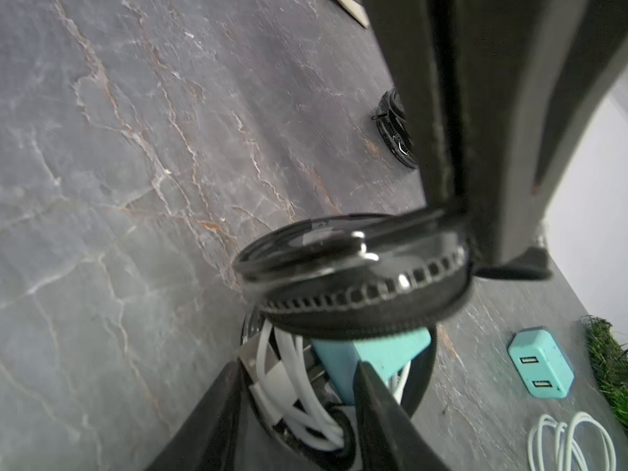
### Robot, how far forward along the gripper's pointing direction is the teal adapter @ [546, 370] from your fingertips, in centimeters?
8.4

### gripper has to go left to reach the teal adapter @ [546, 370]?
No.

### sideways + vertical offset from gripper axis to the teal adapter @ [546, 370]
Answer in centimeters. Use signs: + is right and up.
[20.4, -10.5]

